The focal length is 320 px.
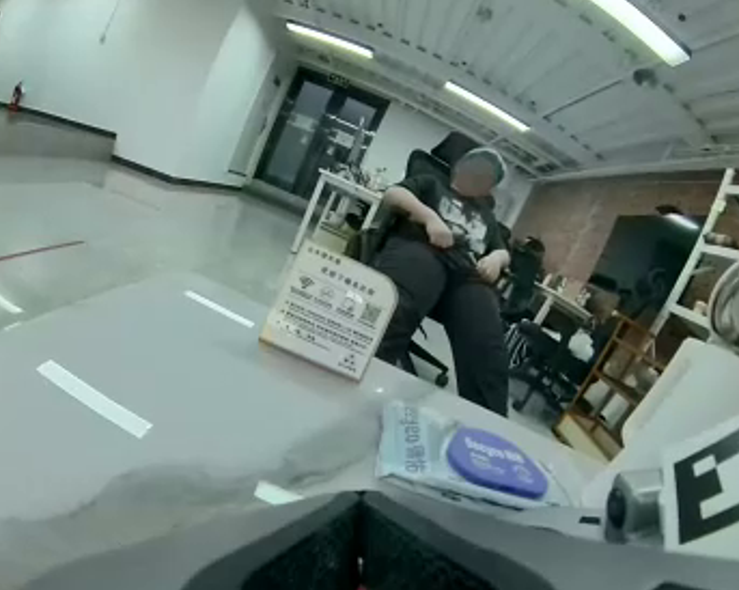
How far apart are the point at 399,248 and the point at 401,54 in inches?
159.46

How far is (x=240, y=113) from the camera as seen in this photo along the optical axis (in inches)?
166.08

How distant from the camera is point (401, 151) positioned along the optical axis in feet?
16.178

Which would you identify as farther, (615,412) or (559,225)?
(559,225)

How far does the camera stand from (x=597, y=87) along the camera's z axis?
2.625m

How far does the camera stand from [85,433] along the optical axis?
0.136 m

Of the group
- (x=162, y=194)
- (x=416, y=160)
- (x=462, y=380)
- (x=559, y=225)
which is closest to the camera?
(x=462, y=380)

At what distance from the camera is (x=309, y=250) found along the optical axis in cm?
33.5

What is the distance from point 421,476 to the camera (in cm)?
21.5

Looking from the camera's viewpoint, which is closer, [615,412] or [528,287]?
[615,412]

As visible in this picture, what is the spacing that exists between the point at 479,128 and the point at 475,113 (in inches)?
20.26

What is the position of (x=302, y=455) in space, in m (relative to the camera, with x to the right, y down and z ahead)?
(-0.047, 0.113, 0.207)

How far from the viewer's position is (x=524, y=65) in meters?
3.072

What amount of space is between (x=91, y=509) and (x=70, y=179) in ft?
10.377

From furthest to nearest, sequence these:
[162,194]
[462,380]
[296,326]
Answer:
[162,194]
[462,380]
[296,326]

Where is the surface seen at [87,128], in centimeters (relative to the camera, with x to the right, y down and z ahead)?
(-361.8, -231.3, 322.1)

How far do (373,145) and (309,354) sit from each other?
17.030 feet

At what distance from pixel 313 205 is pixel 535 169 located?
418.6 cm

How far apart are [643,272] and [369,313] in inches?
108.47

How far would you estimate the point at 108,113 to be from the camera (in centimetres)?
322.4

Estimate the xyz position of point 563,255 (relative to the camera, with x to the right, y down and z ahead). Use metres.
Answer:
(2.515, -0.564, 3.909)

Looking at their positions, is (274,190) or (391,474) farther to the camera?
(274,190)

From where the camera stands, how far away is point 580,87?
2870mm
